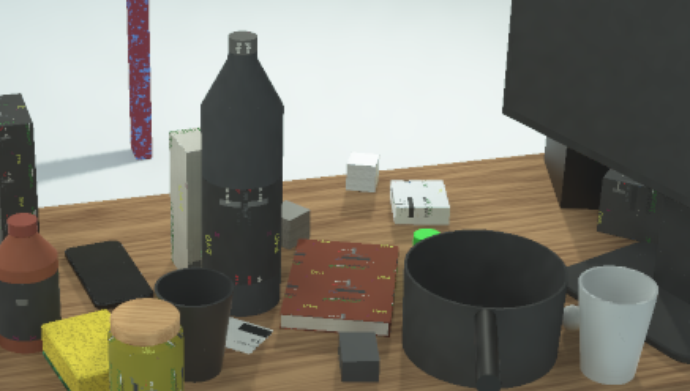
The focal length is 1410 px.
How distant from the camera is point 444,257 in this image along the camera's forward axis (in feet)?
5.091

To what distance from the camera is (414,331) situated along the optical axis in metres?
1.462

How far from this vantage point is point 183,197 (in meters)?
1.570

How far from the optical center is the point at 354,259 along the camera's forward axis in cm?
163.8

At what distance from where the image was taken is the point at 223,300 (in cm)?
139.4

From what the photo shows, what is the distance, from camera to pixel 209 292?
145.4 centimetres

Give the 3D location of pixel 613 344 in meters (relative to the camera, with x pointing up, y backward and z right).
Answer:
(-0.149, -1.430, 0.269)

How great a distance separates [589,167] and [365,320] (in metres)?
0.432

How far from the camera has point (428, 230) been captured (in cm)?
159.9

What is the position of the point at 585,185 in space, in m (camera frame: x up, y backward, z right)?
(0.013, -1.803, 0.305)

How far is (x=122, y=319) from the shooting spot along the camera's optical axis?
1.279 m
